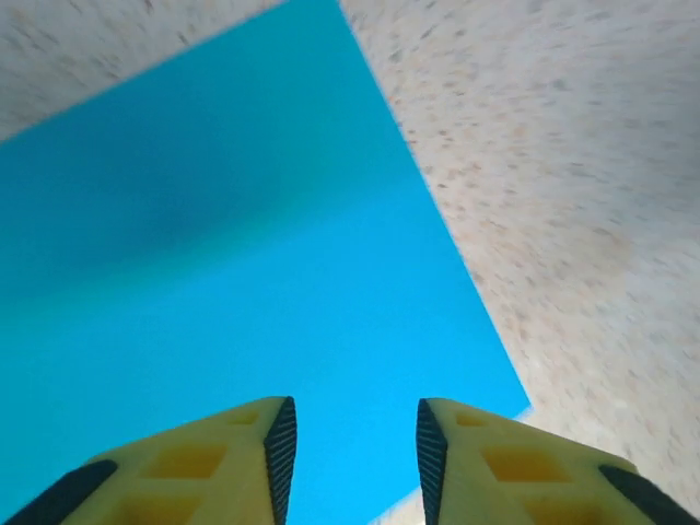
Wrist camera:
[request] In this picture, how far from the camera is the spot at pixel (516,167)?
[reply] 17.5 cm
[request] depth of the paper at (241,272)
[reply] 15.3 cm
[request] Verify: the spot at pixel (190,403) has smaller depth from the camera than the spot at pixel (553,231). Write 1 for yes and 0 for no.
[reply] 1
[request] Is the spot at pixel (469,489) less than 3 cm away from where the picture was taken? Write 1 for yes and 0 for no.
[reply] 0
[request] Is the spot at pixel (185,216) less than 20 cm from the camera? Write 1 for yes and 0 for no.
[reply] 1
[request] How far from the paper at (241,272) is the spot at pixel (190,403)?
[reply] 5.2 cm
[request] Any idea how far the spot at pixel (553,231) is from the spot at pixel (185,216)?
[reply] 15.0 cm
